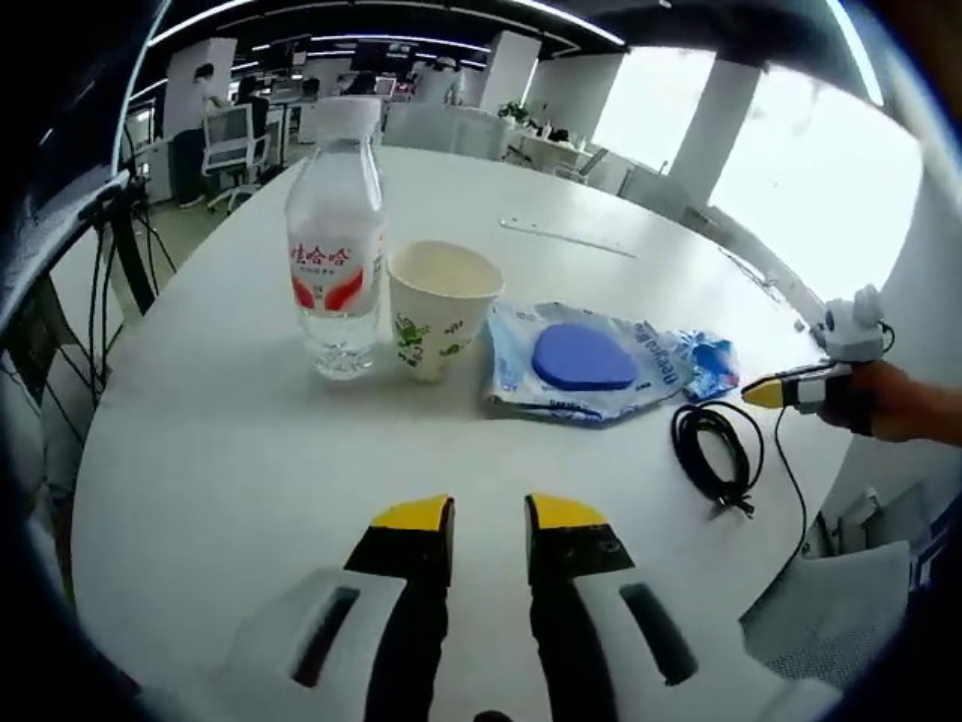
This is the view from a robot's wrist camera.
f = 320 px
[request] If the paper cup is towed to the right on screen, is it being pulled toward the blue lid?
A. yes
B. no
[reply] A
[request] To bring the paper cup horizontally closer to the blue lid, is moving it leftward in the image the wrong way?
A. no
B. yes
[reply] B
